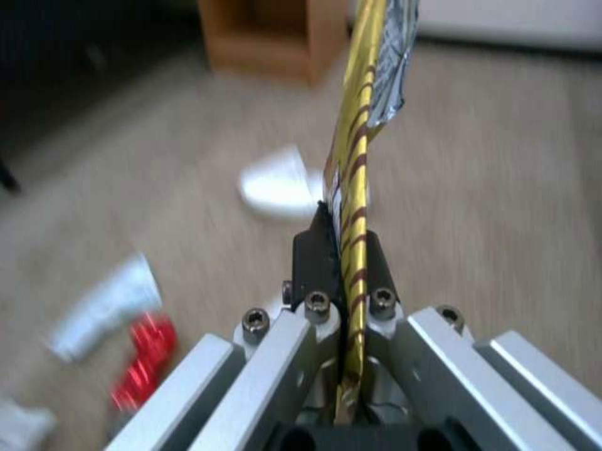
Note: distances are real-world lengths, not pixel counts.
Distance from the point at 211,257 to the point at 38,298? about 31.3 cm
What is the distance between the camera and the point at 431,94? about 92.3 cm
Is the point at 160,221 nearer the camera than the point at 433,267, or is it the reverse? the point at 433,267
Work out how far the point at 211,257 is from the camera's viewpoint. about 58.5 cm
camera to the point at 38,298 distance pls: about 55.1 cm
